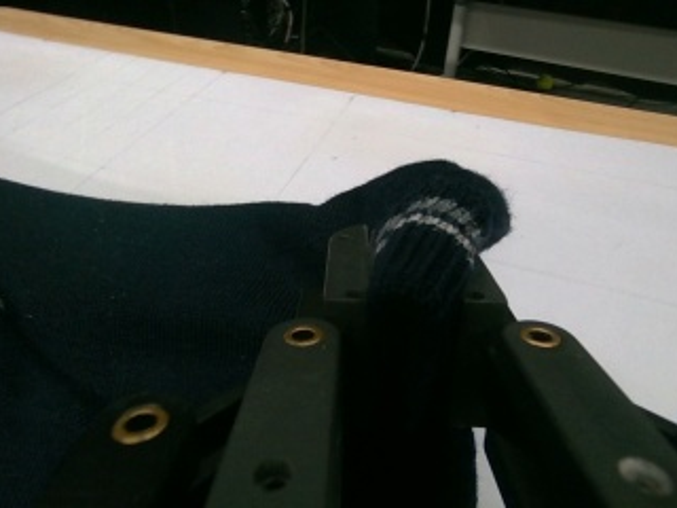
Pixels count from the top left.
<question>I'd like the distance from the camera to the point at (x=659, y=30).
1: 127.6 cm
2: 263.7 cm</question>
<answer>1</answer>
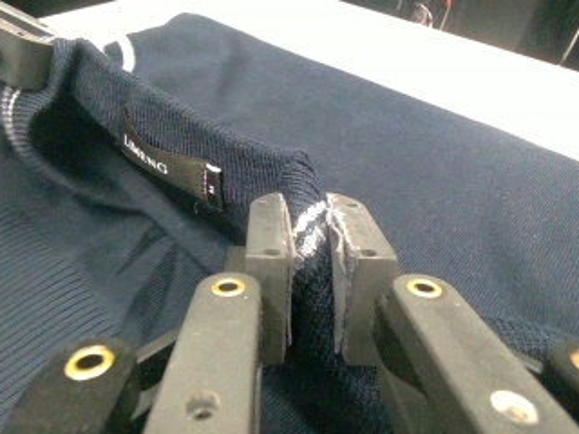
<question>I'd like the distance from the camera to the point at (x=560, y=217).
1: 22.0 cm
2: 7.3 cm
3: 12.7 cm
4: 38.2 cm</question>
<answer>1</answer>
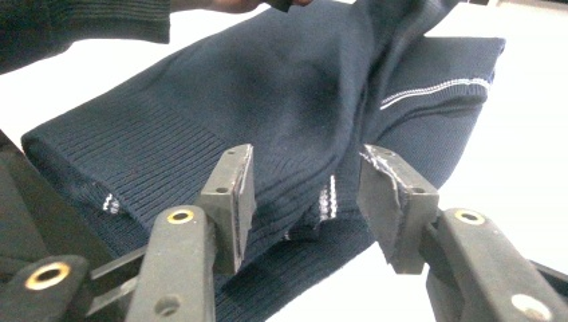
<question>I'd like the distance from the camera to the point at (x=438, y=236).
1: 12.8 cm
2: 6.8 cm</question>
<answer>2</answer>
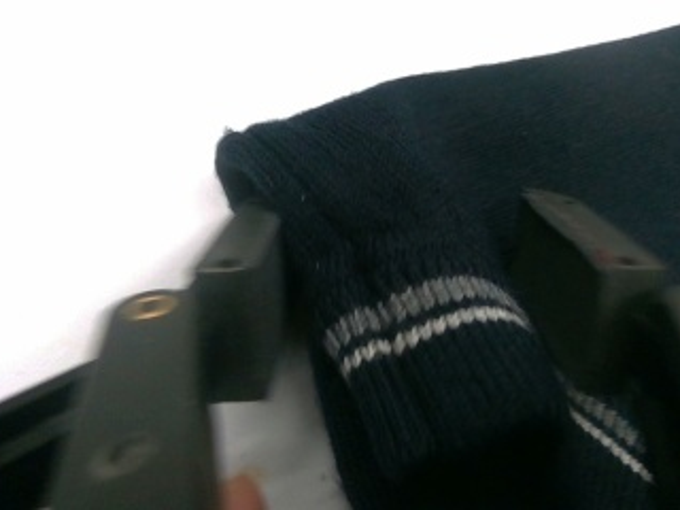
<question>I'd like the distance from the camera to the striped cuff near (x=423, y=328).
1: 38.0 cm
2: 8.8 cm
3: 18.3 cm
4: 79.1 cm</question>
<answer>2</answer>
